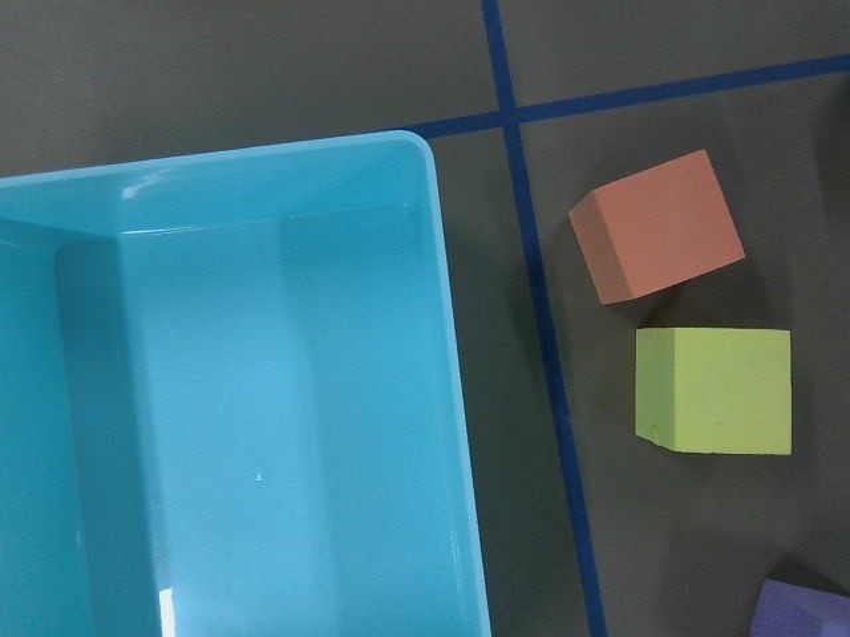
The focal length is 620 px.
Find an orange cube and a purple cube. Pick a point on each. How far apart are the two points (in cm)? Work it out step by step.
Orange cube: at (656, 228), depth ≈ 32.0 cm
Purple cube: at (792, 611), depth ≈ 34.0 cm
Difference across the image ≈ 22.5 cm
Depth difference = 34.0 − 32.0 = 2.0 cm
Total distance = √(difference across the image² + depth difference²) = √(22.5² + 2.0²) = 22.6 cm
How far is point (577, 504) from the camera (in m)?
0.374
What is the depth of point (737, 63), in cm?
38.0
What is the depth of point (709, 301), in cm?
37.6
